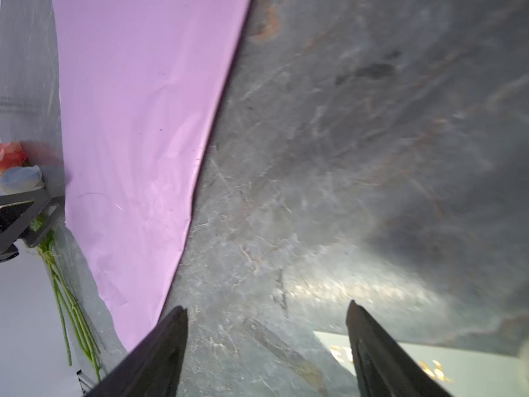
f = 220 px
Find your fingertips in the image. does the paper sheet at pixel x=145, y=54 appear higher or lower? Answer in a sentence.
The paper sheet at pixel x=145, y=54 is higher in the image.
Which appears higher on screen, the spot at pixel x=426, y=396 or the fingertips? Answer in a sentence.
The fingertips are higher in the picture.
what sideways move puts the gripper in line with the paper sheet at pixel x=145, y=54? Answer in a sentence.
The sideways correction needed to align the end effector with the paper sheet at pixel x=145, y=54 is 9.6 cm left.
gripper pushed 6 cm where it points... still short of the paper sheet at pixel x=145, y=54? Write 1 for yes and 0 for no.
1
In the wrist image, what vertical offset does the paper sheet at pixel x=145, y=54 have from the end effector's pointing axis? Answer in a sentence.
Measured in the wrist cam image, the paper sheet at pixel x=145, y=54's vertical distance from the end effector's aim line is 9.9 cm up.
